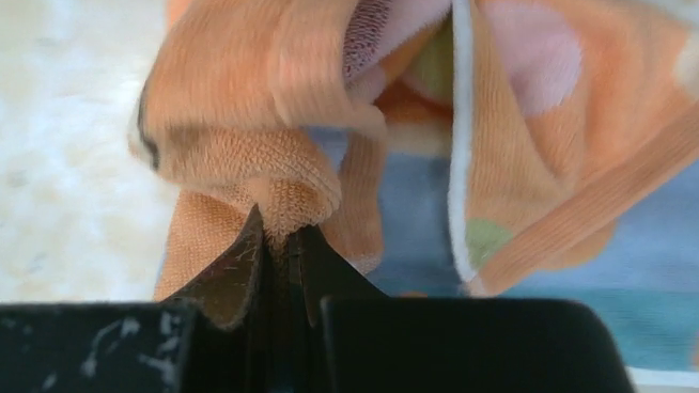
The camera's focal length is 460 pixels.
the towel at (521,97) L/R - right
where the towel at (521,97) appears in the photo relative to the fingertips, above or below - above
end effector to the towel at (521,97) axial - 3.5 cm
